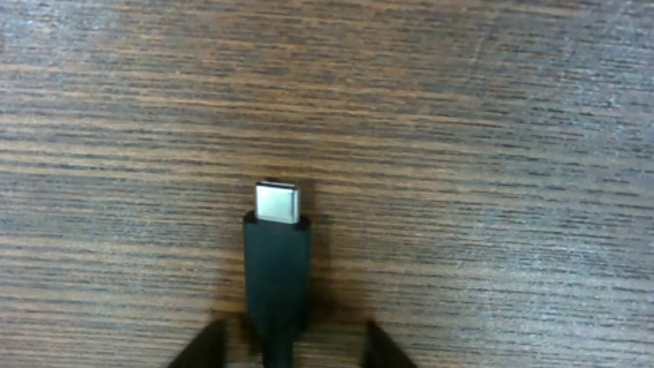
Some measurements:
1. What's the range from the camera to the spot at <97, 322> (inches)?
3.5 inches
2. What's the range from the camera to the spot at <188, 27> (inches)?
2.7 inches
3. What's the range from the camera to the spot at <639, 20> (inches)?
2.8 inches
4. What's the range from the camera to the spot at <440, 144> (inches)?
3.1 inches
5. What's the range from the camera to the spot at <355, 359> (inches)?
3.8 inches
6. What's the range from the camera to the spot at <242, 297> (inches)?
3.5 inches
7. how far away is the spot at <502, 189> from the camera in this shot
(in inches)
3.2 inches
